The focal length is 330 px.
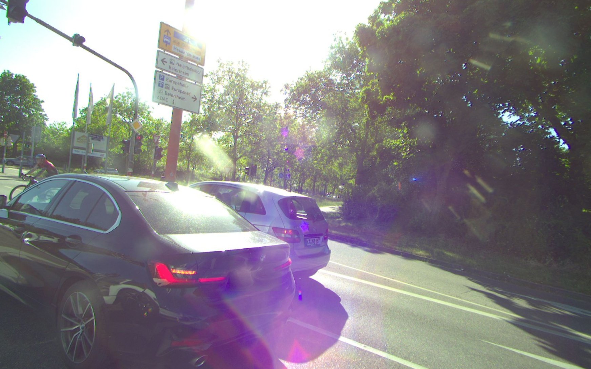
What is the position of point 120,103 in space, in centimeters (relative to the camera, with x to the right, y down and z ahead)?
(-2078, -924, 3951)

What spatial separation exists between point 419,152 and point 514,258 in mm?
4664

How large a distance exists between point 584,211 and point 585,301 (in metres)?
8.03

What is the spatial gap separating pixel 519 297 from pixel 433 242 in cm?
551

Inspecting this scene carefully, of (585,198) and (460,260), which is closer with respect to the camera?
(460,260)

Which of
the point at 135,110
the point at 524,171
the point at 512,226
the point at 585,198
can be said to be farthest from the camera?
the point at 135,110

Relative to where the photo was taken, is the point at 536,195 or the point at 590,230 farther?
the point at 536,195

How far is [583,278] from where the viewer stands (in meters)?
9.74

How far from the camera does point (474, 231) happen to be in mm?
12392

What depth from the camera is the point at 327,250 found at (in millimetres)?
6008

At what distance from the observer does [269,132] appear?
114ft

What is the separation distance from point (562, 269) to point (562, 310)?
476cm

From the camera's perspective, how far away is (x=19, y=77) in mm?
54478

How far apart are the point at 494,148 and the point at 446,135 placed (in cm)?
376

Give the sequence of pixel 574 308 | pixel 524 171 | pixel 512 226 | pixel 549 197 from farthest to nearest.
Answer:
pixel 524 171 > pixel 549 197 > pixel 512 226 > pixel 574 308

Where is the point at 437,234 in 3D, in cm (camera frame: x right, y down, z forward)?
(575, 196, 1361)

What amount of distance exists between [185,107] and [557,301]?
13.0 m

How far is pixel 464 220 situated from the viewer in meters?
12.9

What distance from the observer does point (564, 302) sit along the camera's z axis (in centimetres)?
751

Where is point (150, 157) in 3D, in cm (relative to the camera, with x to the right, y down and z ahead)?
(-3128, -563, 7167)

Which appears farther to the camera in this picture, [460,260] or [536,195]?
[536,195]

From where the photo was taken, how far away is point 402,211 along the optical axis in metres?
16.1

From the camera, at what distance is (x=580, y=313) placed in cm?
670
